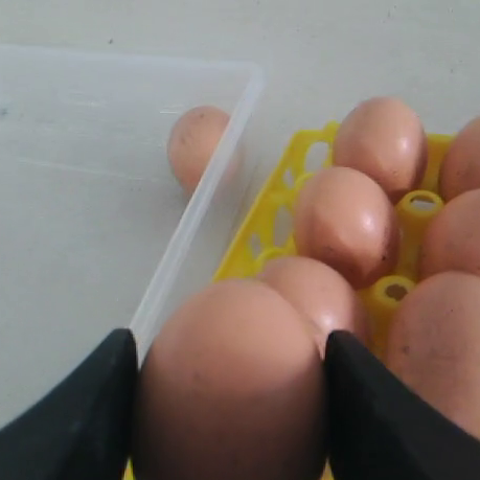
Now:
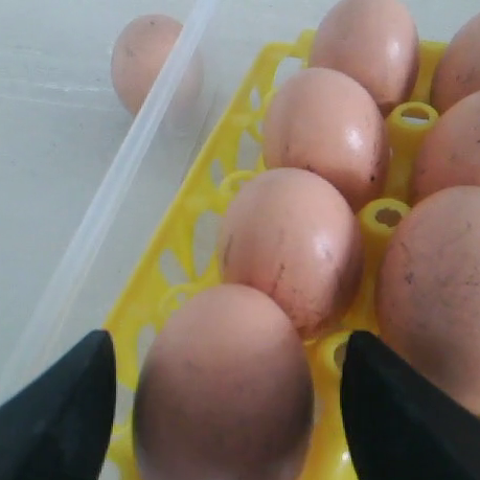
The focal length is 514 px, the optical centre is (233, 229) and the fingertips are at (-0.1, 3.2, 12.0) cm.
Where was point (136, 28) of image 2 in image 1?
[188, 120]
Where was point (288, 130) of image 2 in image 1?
[312, 217]
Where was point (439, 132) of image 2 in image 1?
[439, 223]
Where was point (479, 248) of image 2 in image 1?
[463, 328]
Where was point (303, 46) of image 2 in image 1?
[329, 133]
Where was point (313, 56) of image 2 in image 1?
[335, 149]
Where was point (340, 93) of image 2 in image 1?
[354, 189]
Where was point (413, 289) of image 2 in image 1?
[409, 358]
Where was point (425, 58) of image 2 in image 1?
[433, 150]
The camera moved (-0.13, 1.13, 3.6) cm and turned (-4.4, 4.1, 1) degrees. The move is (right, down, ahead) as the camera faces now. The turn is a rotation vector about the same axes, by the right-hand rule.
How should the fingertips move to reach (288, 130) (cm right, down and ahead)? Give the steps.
Same point in image 1: (312, 217)
Lens distortion: small
With the camera's turn undone = (312, 217) rotated by (4.4, -4.1, -1) degrees = (274, 177)
Parallax in y = 177 - 130 = 47 px
Pixels from centre = 177 - 229 = -52 px
Depth = (focal length * move down - pixels from centre * move ahead) / parallax = (514 * 1.13 - (-52) * 3.6) / 47 = (580.82 - (-187.2)) / 47 = 768.02 / 47 = 16.3 cm
Right of the camera = (x - centre x) * depth / focal length = (288 - 233) * 16.3 / 514 = 1.7 cm
Down from the camera = (y - centre y) * depth / focal length = (130 - 229) * 16.3 / 514 = -3.1 cm
From the fingertips = (right, down, depth) - fingertips = (1.7, -3.1, 16.3) - (-0.1, 3.2, 12.0) = (1.8, -6.3, 4.3) cm
Between the fingers? no
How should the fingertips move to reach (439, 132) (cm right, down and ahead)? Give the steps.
Same point in image 1: (439, 223)
Lens distortion: small
With the camera's turn undone = (439, 223) rotated by (4.4, -4.1, -1) degrees = (398, 181)
Parallax in y = 181 - 132 = 49 px
Pixels from centre = 181 - 229 = -48 px
Depth = (focal length * move down - pixels from centre * move ahead) / parallax = (514 * 1.13 - (-48) * 3.6) / 49 = (580.82 - (-172.8)) / 49 = 753.62 / 49 = 15.4 cm
Right of the camera = (x - centre x) * depth / focal length = (439 - 233) * 15.4 / 514 = 6.2 cm
Down from the camera = (y - centre y) * depth / focal length = (132 - 229) * 15.4 / 514 = -2.9 cm
From the fingertips = (right, down, depth) - fingertips = (6.2, -2.9, 15.4) - (-0.1, 3.2, 12.0) = (6.3, -6.1, 3.4) cm
Between the fingers? no
